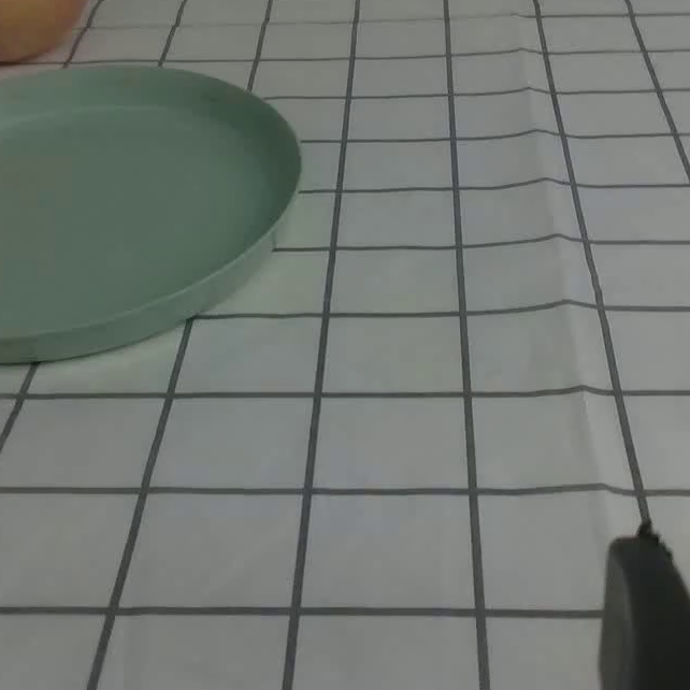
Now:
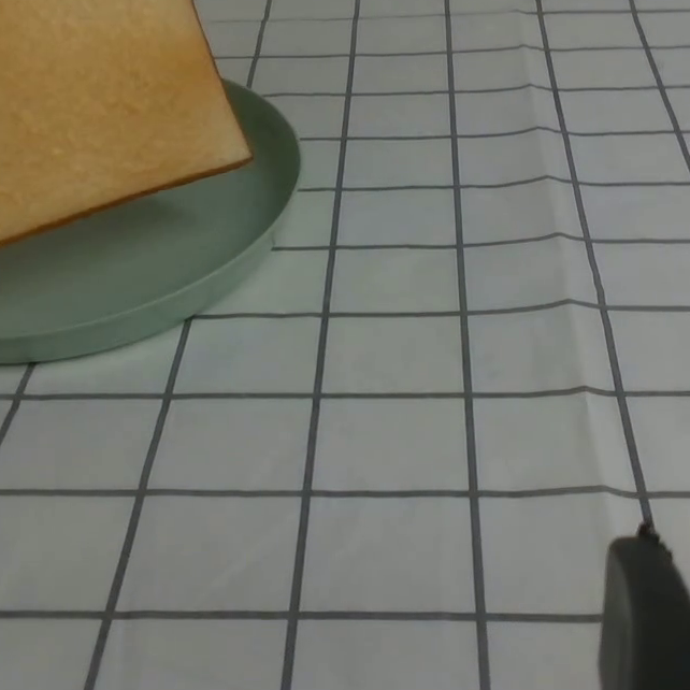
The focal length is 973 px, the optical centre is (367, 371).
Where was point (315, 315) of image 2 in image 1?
[316, 315]
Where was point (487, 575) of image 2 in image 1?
[486, 573]
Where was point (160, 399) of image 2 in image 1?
[162, 398]
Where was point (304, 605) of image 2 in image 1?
[306, 602]
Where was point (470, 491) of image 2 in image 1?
[469, 489]
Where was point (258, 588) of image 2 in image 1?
[260, 584]
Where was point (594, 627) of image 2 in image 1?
[593, 623]
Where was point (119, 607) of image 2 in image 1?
[123, 603]
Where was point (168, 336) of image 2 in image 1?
[170, 336]
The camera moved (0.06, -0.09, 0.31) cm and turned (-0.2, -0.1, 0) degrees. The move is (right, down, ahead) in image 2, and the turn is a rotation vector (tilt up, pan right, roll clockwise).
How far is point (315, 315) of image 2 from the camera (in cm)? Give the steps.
In image 1: (316, 315)
Lens distortion: small
Without the rotation = (316, 315) rotated by (0.2, 0.1, 0) degrees = (318, 312)
Parallax in x = 318 − 315 = 3 px, too small to triangulate
Depth by eye ≈ 33.1 cm
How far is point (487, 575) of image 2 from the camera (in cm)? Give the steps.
In image 1: (486, 573)
Lens distortion: small
Without the rotation = (486, 573) rotated by (0.2, 0.1, 0) degrees = (488, 570)
Parallax in y = 570 − 575 = -5 px, too small to triangulate
Depth by eye ≈ 25.2 cm
